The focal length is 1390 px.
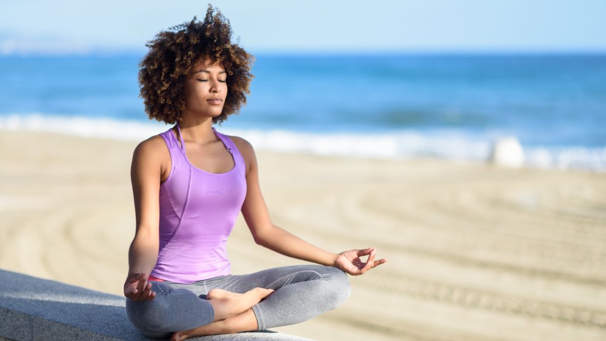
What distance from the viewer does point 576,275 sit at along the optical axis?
455 inches

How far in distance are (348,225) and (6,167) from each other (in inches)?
338

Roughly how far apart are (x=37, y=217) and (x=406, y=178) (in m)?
7.91

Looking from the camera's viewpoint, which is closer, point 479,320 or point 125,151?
point 479,320

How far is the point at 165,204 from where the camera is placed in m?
5.44

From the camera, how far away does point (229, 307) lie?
530 centimetres

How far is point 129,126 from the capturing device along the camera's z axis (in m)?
43.1

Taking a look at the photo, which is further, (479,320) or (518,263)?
(518,263)

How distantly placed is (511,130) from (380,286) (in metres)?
32.3

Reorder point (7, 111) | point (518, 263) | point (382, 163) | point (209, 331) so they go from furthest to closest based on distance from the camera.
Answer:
point (7, 111), point (382, 163), point (518, 263), point (209, 331)

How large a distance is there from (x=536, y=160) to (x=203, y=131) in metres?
25.3

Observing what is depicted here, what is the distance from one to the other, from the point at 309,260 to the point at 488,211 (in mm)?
11140

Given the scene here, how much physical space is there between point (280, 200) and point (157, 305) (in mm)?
12768

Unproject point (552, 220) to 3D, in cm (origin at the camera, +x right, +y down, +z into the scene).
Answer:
(287, 57, 1591)

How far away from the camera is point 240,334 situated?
5.41 m

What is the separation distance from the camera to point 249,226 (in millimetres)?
6227

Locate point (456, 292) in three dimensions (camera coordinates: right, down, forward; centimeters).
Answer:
(116, 92, 1052)

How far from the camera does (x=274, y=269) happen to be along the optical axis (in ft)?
19.1

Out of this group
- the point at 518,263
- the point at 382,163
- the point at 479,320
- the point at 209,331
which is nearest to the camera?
the point at 209,331

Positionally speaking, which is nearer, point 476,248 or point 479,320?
point 479,320

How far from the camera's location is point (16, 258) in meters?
11.7

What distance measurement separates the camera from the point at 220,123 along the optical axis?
6.37 m

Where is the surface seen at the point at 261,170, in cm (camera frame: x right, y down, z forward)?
(-66, 0, 2216)
